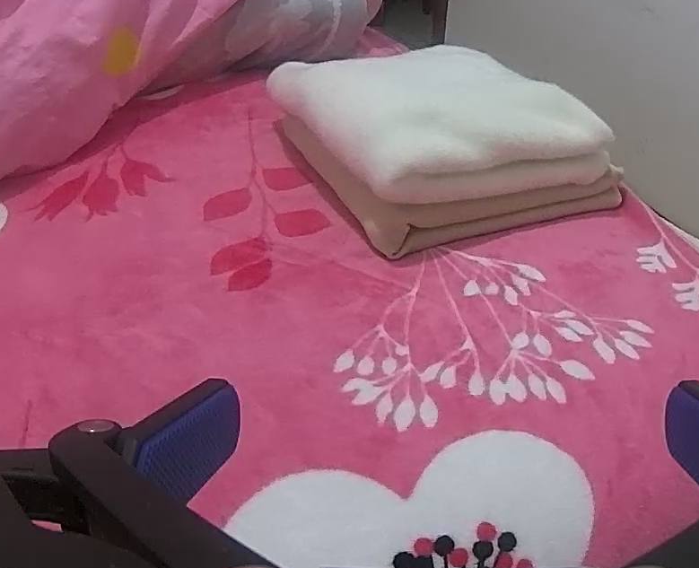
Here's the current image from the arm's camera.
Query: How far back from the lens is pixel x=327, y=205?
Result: 61.0 centimeters
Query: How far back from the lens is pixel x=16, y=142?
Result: 59.3 centimeters
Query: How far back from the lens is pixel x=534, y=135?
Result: 51.8 centimeters
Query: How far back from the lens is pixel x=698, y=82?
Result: 126.5 centimeters
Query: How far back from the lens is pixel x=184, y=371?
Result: 41.8 centimeters
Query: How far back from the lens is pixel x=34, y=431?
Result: 37.1 centimeters
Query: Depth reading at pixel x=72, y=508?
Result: 8.5 centimeters
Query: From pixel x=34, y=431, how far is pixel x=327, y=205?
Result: 33.7 centimeters
